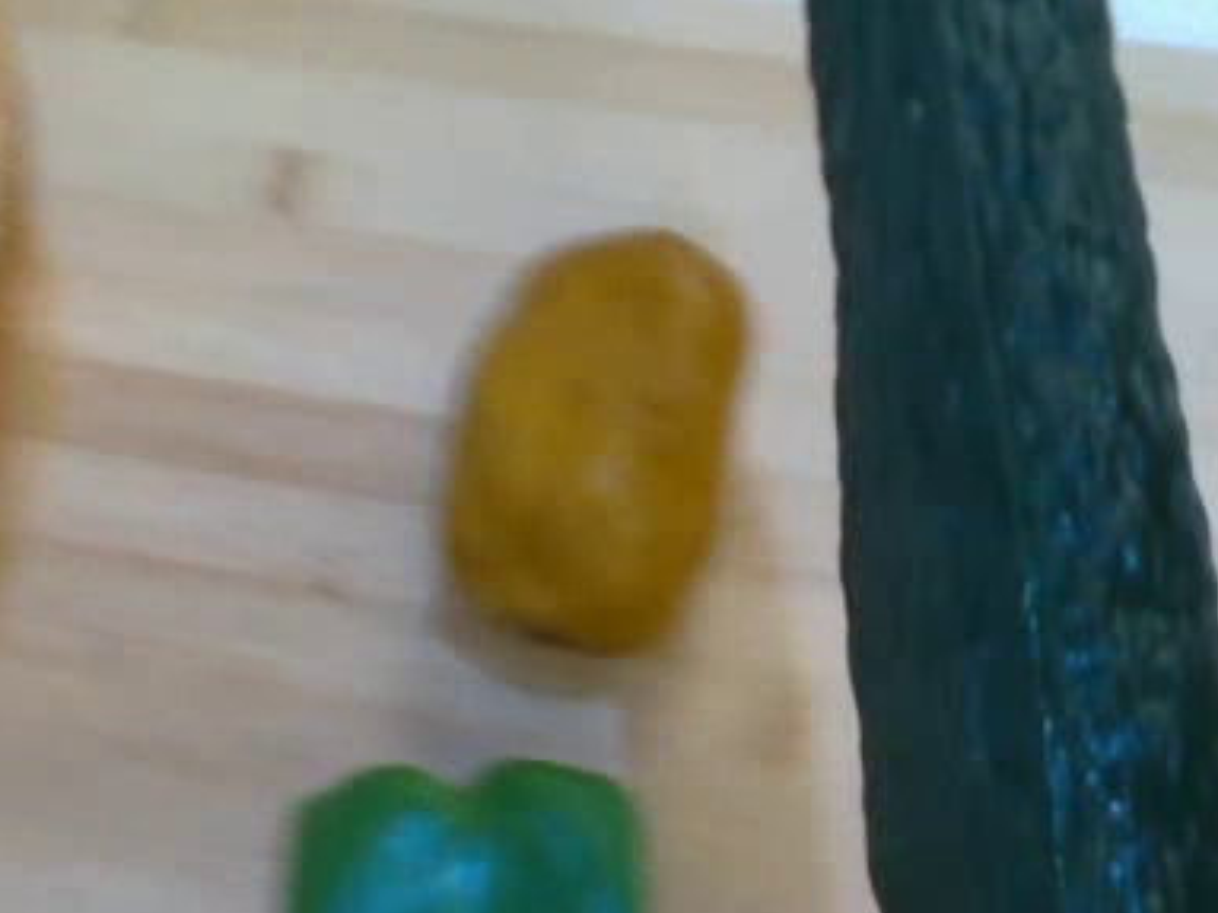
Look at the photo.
(1) Sorting items by how far they are from the camera, closest first, does the brownish yellow potato come after the cucumber?
1) no
2) yes
Solution: 2)
(2) Suppose a depth sensor's output is colored so far things are bright and near things are dark. Which of the cucumber or the brownish yellow potato shows up brighter?
1) the brownish yellow potato
2) the cucumber
Solution: 1)
(3) Of the cucumber and the brownish yellow potato, how many sit further right in the photo than the brownish yellow potato: none or one?
1) one
2) none
Solution: 1)
(4) If objects in the photo were listed from top to bottom, which of the cucumber or the brownish yellow potato would come earlier?
1) the cucumber
2) the brownish yellow potato
Solution: 2)
(5) If the gripper ignored the item closer to the image's top edge, which of the brownish yellow potato or the cucumber would it pick?
1) the brownish yellow potato
2) the cucumber
Solution: 2)
(6) Which way, right or left, should the cucumber be pushed, as seen from the camera, to bring it to the middle of the picture?
1) right
2) left
Solution: 2)
